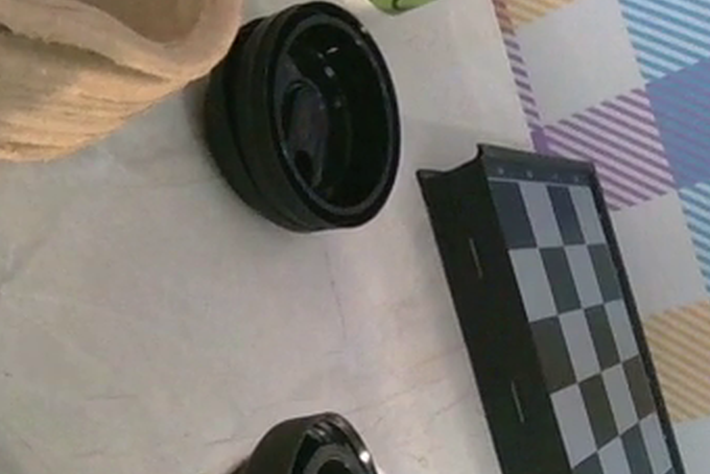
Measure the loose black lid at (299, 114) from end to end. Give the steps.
True size ≈ 8.4 cm
Edge pixels: (284, 10), (316, 231)
Size in the image = sqrt((316 - 284)^2 + (231 - 10)^2) = 223 px
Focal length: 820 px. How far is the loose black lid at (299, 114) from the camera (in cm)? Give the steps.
Depth = focal length * true size / size in the image = 820 * 8.4 / 223 = 30.9 cm
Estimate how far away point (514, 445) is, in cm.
44.5
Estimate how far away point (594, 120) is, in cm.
66.7
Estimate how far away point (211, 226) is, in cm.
32.1
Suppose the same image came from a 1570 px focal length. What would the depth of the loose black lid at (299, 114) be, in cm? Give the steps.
Depth = focal length * true size / size in the image = 1570 * 8.4 / 223 = 59.1 cm
